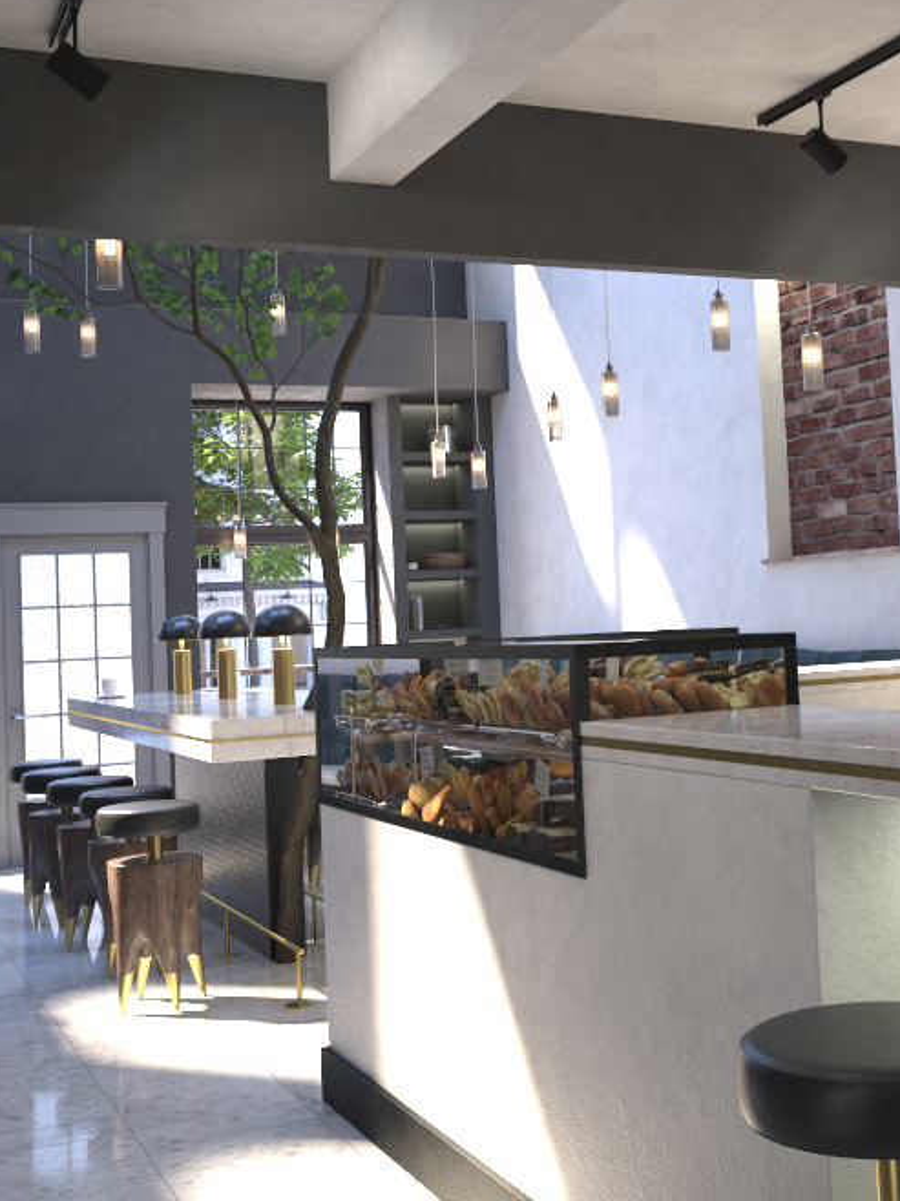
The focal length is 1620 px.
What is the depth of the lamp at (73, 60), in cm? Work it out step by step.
Endpoints: (69, 9), (105, 86)
Actual span: about 21.3 cm
Span in the image = sqrt((105 - 69)^2 + (86 - 9)^2) = 85 px
Distance from the camera = focal length * actual span / span in the image = 1620 * 21.3 / 85 = 406.0 cm
